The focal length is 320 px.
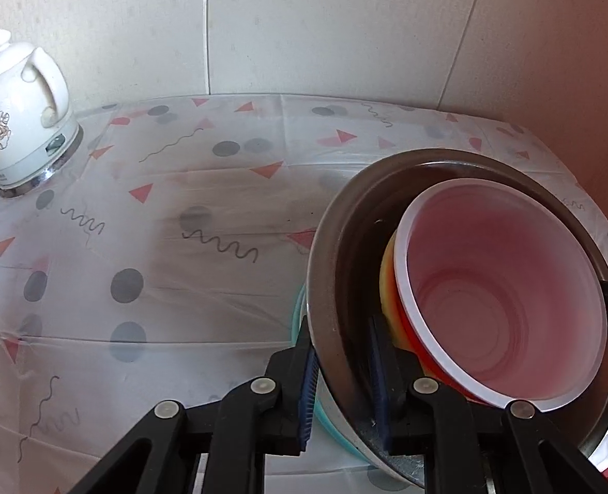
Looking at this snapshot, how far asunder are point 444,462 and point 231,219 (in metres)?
0.25

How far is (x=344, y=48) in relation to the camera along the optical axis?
39.8 cm

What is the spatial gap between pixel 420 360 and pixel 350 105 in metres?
0.41

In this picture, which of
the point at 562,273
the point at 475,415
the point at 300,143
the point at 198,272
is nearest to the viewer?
the point at 475,415

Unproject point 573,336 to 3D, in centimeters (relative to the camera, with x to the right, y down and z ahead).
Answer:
(13.3, 4.7, 11.2)

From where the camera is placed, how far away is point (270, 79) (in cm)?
42.3

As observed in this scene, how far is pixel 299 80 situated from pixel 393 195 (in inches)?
14.39

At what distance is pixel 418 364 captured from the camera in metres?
0.09

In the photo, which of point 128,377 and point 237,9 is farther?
point 237,9

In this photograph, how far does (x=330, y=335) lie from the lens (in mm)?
103

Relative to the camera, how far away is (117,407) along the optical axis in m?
0.17

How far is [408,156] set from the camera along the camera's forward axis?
155 mm

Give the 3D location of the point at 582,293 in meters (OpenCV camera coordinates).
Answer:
(0.141, 0.025, 0.115)

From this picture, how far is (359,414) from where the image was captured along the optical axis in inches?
3.51

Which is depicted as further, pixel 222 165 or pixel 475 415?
pixel 222 165

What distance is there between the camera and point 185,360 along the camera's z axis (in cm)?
19.6

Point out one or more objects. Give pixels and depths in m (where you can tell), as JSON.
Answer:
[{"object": "white electric kettle", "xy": [20, 118]}, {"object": "steel bowl", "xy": [346, 211], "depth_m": 0.133}, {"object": "yellow bowl", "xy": [388, 273], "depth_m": 0.116}, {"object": "red plastic bowl", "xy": [501, 294], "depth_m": 0.155}]

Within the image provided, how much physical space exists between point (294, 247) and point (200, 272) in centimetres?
7.9
